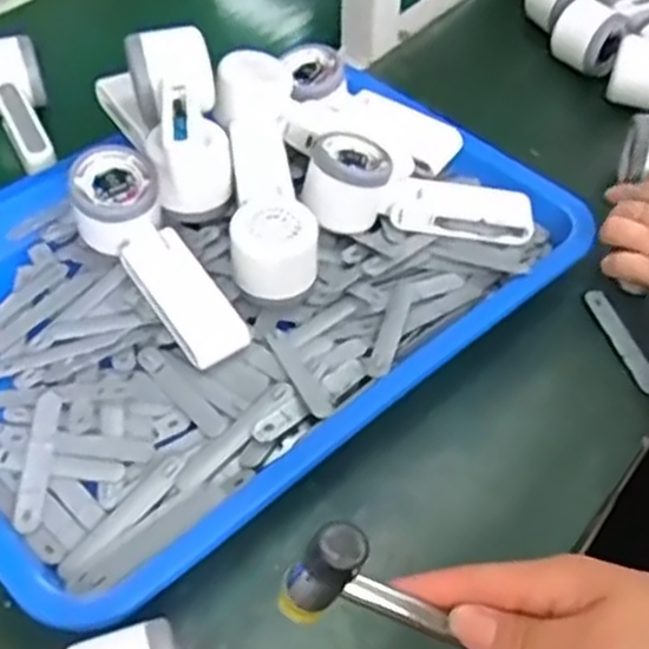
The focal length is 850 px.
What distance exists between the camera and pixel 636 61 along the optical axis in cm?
78.3

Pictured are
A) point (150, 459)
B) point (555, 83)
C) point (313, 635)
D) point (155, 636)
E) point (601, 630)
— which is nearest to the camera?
point (601, 630)

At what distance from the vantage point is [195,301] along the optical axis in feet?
1.874

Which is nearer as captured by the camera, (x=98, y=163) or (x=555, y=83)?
(x=98, y=163)

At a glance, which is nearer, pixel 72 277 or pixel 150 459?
pixel 150 459

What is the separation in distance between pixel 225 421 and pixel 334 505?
0.284ft

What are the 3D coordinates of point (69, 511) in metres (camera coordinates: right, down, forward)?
(-0.150, 0.110, 0.496)

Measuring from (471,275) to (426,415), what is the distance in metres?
0.113

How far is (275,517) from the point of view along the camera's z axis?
0.502m

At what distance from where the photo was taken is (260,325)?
0.594 metres

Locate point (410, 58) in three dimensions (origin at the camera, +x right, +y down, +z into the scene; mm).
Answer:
(83, -254, 848)

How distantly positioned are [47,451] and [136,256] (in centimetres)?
14.6

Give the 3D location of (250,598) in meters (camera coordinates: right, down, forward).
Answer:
(-0.042, 0.154, 0.466)

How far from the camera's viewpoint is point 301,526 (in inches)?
19.42

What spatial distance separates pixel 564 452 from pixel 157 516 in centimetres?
26.2

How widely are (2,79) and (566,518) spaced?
599mm

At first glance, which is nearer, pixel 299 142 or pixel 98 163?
pixel 98 163

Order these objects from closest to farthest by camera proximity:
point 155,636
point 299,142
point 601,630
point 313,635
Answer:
1. point 601,630
2. point 155,636
3. point 313,635
4. point 299,142

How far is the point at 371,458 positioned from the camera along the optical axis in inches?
21.00

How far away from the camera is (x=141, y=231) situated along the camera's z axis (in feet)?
1.947

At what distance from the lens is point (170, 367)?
0.568m

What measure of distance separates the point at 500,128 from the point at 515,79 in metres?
0.074

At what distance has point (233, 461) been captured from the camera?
510mm
